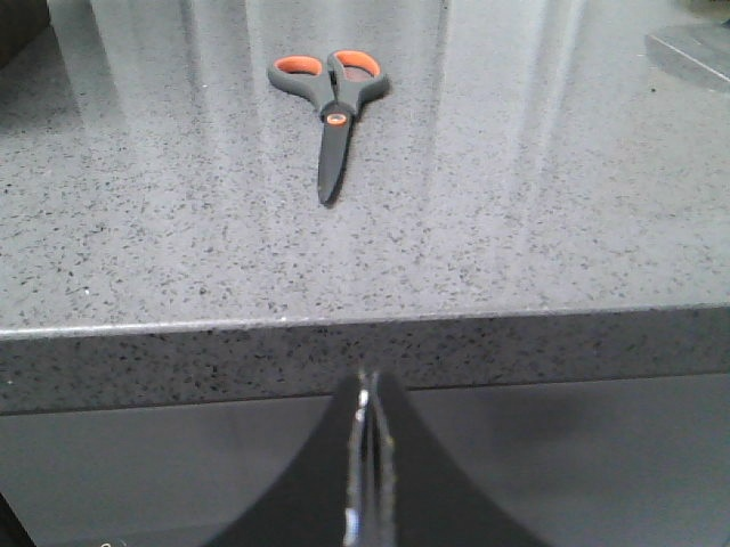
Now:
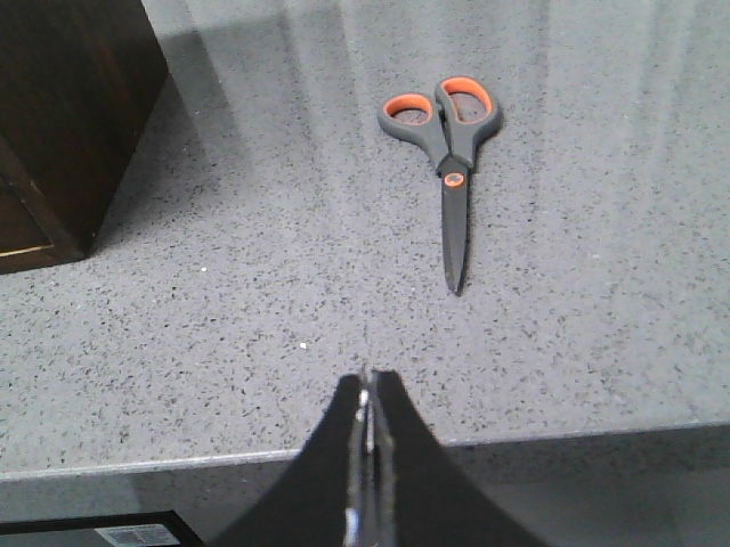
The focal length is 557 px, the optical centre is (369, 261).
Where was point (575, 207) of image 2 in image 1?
[450, 153]
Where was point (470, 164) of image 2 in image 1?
[354, 111]
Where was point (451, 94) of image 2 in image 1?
[342, 63]
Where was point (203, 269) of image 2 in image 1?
[48, 172]
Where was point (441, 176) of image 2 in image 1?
[325, 118]
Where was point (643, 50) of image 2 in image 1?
[520, 56]
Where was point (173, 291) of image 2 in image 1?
[8, 187]
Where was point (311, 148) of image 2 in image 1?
[194, 90]
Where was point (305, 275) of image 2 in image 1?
[166, 183]
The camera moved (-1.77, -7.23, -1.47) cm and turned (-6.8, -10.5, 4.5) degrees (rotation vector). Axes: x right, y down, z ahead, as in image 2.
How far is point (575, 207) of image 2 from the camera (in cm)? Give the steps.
Match in image 1: (450, 153)
Lens distortion: small
With the camera's turn undone = (450, 153) rotated by (6.8, 10.5, -4.5) degrees = (551, 65)
Shift in y = 65 − 207 = -142 px
Pixels from centre = 65 − 261 = -196 px
Depth = (focal length × move down − pixels from centre × move ahead) ÷ shift = (557 × (-7.23) − (-196) × (-1.47)) ÷ (-142) = (-4027.11 − 288.12) ÷ (-142) = -4315.23 ÷ (-142) = 30.4 cm
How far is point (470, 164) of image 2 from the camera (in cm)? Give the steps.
Match in image 1: (354, 111)
Lens distortion: small
With the camera's turn undone = (354, 111) rotated by (6.8, 10.5, -4.5) degrees = (443, 33)
Shift in y = 33 − 164 = -131 px
Pixels from centre = 33 − 261 = -228 px
Depth = (focal length × move down − pixels from centre × move ahead) ÷ shift = (557 × (-7.23) − (-228) × (-1.47)) ÷ (-131) = (-4027.11 − 335.16) ÷ (-131) = -4362.27 ÷ (-131) = 33.3 cm
